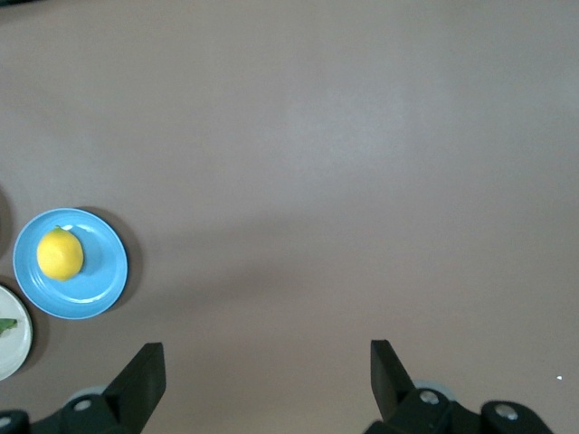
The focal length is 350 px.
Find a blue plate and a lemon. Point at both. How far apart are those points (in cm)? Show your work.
Blue plate: at (100, 272), depth: about 61.8 cm
Lemon: at (60, 254), depth: about 56.6 cm
Difference in the image plane: about 5.4 cm
Depth difference = 61.8 - 56.6 = 5.2 cm
Total distance = sqrt(difference in the image plane^2 + depth difference^2) = sqrt(5.4^2 + 5.2^2) = 7.5 cm
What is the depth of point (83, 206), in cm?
61.5
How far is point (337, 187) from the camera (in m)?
0.604
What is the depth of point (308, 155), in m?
0.598
